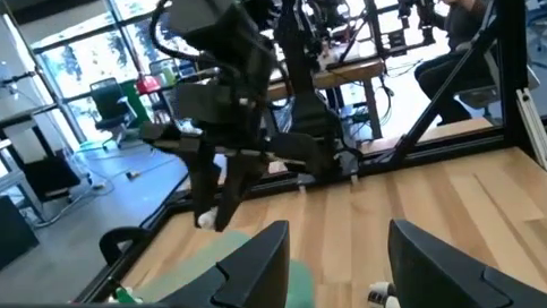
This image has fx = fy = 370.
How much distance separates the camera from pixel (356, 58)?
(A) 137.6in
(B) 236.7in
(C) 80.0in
(C) 80.0in
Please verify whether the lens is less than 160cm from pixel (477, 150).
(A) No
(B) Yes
(B) Yes
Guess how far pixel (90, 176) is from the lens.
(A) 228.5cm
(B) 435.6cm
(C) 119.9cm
(B) 435.6cm
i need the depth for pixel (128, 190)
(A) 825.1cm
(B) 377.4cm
(B) 377.4cm
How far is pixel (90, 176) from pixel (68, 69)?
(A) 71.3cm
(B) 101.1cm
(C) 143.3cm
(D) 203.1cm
(C) 143.3cm
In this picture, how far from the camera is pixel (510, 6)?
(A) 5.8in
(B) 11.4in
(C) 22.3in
(C) 22.3in
